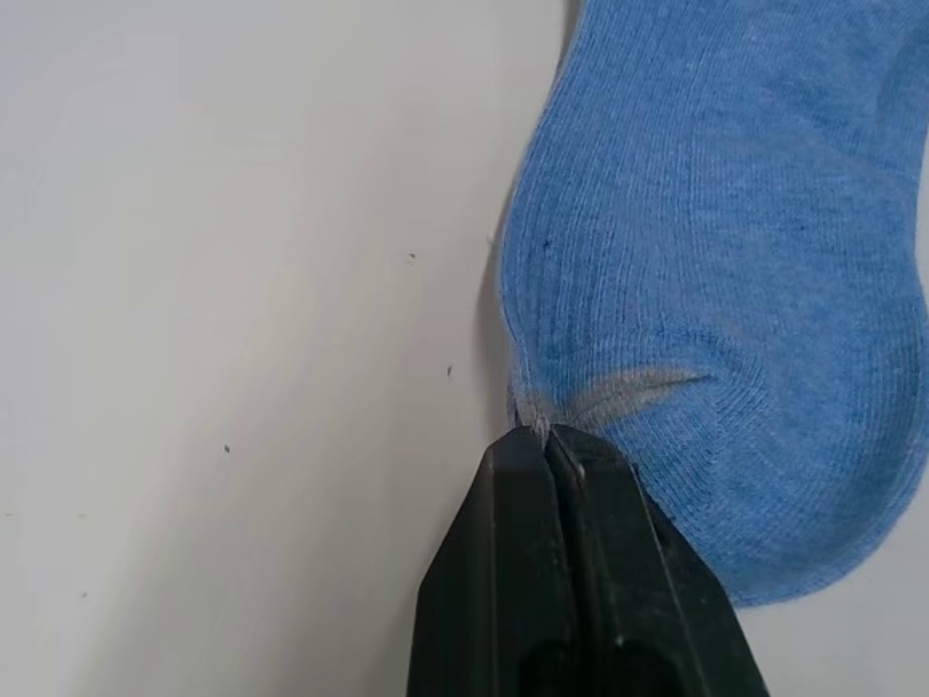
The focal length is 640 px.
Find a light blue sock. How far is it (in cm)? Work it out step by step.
Position in the image: (713, 301)
Opposite edges: (500, 268), (925, 309)
Size in the image = sqrt((925 - 500)**2 + (309 - 268)**2) = 427 px
Real size ~ 8.4 cm
Depth = focal length * real size / size in the image = 640 * 8.4 / 427 = 12.6 cm
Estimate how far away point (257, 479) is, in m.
0.114
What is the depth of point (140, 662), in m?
0.101
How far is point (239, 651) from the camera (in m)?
0.101
